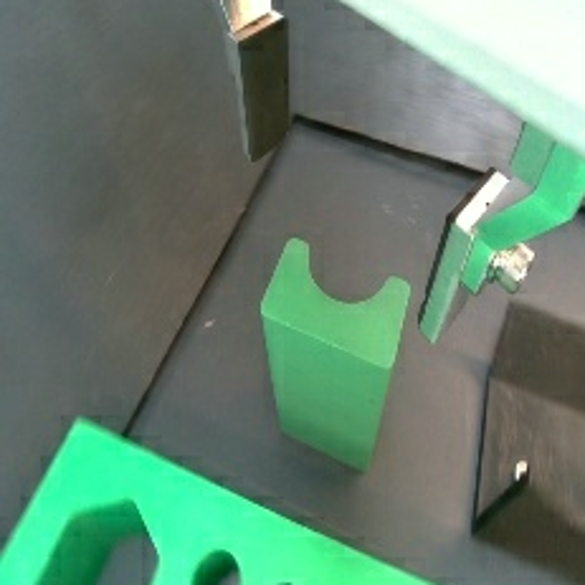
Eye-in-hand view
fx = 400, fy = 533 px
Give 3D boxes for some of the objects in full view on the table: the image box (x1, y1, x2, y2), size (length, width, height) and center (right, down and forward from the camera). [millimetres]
- green block: [261, 238, 410, 471], [58, 36, 100], [21, 34, 212] mm

